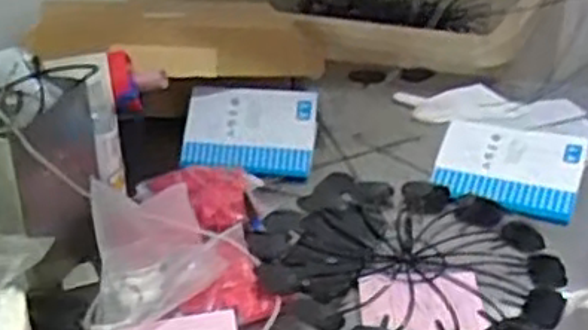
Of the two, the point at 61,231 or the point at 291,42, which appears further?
the point at 291,42

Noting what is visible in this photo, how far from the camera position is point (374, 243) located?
99.1 cm

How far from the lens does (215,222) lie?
102.2cm

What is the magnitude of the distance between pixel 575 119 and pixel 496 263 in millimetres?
306

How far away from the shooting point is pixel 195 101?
1.168 meters

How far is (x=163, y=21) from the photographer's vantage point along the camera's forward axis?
1.204m

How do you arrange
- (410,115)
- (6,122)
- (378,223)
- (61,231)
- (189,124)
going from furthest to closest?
(410,115)
(189,124)
(378,223)
(61,231)
(6,122)

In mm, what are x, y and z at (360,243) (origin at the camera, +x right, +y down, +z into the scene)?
(75, 88, 991)

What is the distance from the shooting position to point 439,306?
893 millimetres

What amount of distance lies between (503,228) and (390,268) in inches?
7.56

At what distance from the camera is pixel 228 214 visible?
1025 millimetres

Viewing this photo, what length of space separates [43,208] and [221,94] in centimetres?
34.2

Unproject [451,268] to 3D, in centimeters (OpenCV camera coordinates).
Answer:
(17.1, 11.3, 96.3)

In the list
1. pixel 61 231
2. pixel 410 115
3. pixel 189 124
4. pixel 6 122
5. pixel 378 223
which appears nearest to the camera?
pixel 6 122

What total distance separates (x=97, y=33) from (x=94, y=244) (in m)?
0.301

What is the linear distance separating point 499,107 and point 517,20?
0.366m

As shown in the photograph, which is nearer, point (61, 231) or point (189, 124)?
point (61, 231)

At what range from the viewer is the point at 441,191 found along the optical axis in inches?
43.66

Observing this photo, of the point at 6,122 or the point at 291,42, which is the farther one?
the point at 291,42

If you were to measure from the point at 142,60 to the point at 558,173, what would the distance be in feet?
1.756

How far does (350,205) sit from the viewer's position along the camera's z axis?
1.076 meters

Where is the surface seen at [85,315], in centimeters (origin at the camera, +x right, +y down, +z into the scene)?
(-20.3, 14.7, 84.2)

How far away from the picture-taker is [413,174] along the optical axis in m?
1.145
